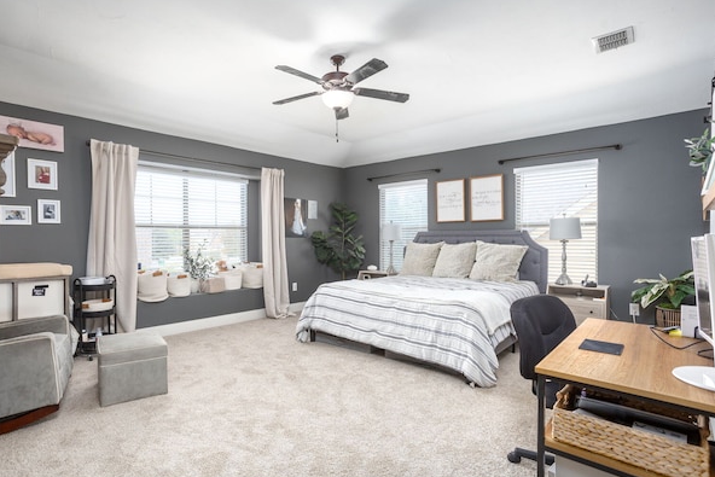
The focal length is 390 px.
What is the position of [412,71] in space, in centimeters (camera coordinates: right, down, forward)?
(50, -151, 355)

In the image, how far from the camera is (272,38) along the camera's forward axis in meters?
2.91

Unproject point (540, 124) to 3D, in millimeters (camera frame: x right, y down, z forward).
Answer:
(2195, -1361, 4727)

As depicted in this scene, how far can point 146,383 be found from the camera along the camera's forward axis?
273 cm

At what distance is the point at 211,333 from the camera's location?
4.61m

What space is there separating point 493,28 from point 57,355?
3.73 meters

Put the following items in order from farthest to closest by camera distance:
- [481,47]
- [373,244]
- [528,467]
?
[373,244] → [481,47] → [528,467]

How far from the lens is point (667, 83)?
3749mm

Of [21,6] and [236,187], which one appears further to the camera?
[236,187]

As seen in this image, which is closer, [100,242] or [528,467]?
[528,467]

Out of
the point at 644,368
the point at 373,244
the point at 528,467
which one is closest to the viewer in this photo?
the point at 644,368

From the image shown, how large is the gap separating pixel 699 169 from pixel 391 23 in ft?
11.3

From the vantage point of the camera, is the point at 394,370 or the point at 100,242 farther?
the point at 100,242

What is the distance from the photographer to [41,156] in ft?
12.0

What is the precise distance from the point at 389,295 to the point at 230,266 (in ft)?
8.84

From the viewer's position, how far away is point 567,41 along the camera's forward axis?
303 centimetres

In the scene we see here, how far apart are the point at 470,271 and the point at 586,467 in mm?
3529

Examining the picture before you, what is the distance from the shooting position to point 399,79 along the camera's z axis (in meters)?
3.70

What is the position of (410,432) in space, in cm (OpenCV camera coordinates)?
(31, 116, 228)

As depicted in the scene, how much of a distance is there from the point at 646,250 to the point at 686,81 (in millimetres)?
1658

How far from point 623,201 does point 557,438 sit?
381 centimetres

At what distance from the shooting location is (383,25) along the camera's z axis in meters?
2.76

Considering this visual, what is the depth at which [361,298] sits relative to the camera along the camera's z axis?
384 cm
